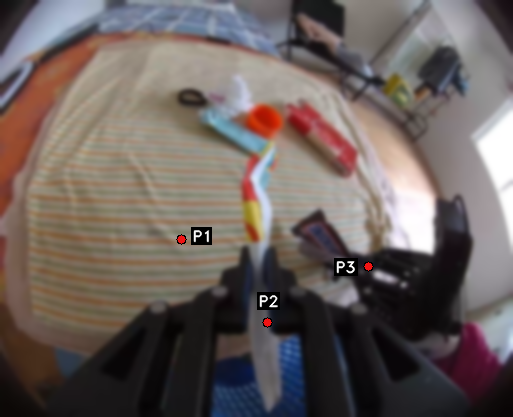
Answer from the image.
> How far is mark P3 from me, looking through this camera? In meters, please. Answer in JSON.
{"estimate_m": 0.184}
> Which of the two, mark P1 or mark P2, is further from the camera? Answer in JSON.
{"estimate": "mark P1"}
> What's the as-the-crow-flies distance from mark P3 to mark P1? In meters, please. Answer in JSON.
{"estimate_m": 0.194}
